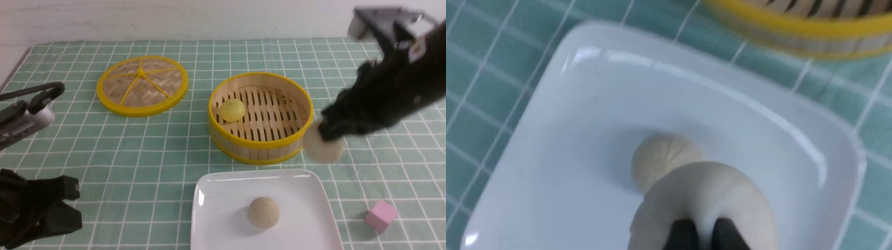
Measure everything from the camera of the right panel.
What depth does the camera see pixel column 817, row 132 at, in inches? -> 12.1 in
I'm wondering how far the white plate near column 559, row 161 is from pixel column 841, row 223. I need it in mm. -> 225 mm
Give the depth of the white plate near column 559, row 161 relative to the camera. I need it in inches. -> 14.5 in
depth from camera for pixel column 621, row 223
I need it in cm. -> 34.4 cm
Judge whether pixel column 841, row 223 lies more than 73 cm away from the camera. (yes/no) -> no
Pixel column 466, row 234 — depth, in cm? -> 36.3 cm
